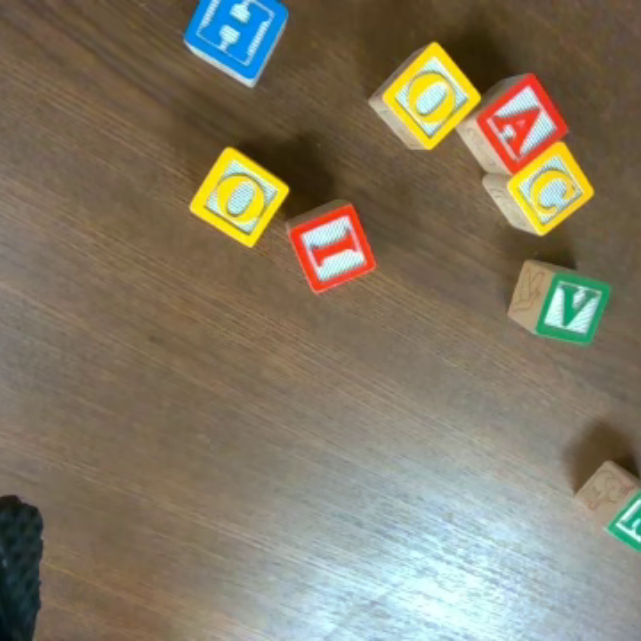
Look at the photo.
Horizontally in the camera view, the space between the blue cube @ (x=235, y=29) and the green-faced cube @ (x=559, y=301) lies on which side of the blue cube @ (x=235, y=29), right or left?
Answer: Right
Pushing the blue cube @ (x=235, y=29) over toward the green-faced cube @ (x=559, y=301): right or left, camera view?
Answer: Right
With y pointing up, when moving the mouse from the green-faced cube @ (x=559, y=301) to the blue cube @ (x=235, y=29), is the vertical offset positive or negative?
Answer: Positive
